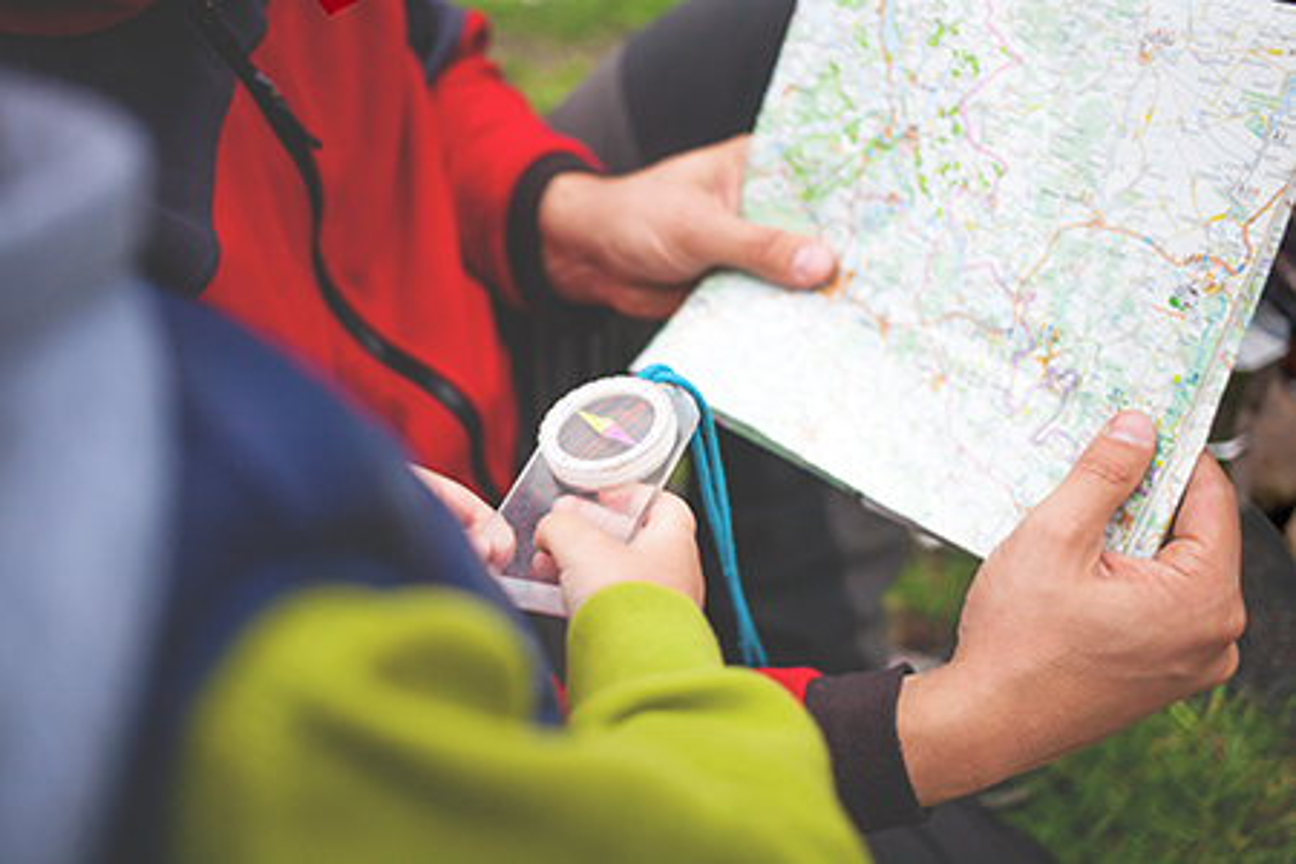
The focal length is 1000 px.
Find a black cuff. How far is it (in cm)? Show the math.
Pixel: (531, 237)
Edge pixels: (537, 159), (545, 315)
Span in the image = sqrt((545 - 537)**2 + (315 - 159)**2) = 156 px
Physical span ~ 8.1 cm
Distance from the camera = focal length * physical span / span in the image = 1000 * 8.1 / 156 = 51.9 cm
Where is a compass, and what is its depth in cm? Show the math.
Pixel: (609, 433)
Edge pixels: (545, 456), (672, 410)
Span in the image = sqrt((672 - 545)**2 + (456 - 410)**2) = 135 px
Physical span ~ 4.9 cm
Distance from the camera = focal length * physical span / span in the image = 1000 * 4.9 / 135 = 36.3 cm
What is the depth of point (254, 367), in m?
0.213
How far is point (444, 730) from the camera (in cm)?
19.2
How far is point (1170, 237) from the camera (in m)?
0.353
